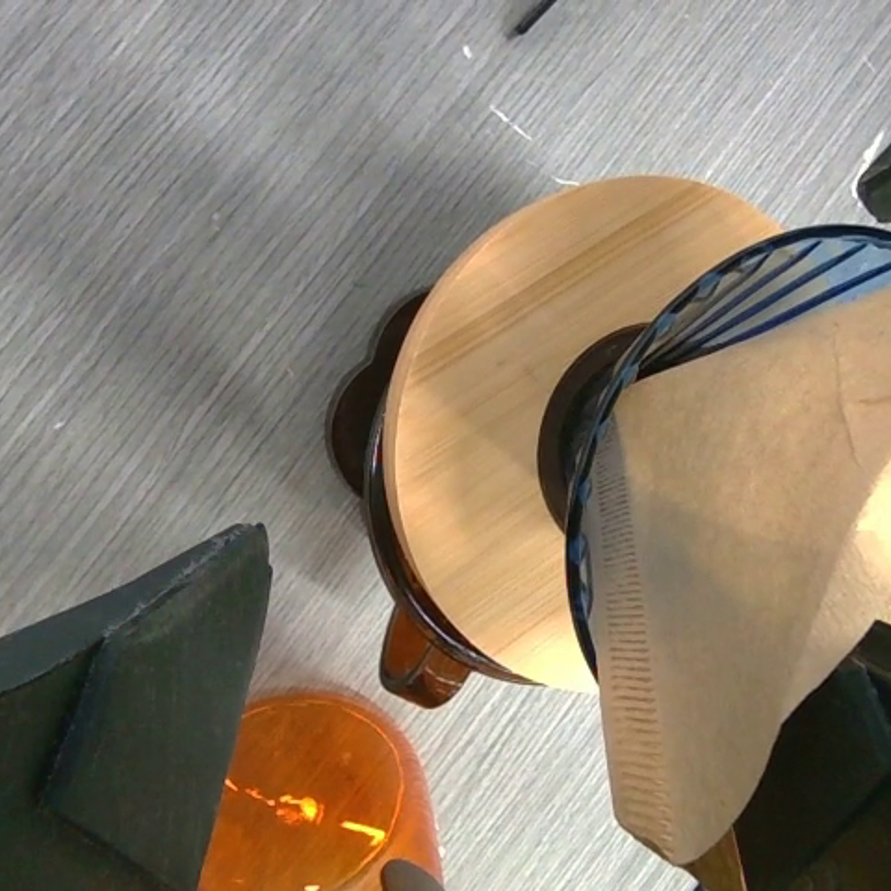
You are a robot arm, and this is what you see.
**Question:** you're the gripper. is the round wooden collar near x=500, y=427 less than 6 cm from your fingertips? True or false?
**Answer:** True.

**Question:** you're the gripper. is the dark brown mug near x=416, y=650 less than 2.9 cm from your fingertips? True or false?
**Answer:** False.

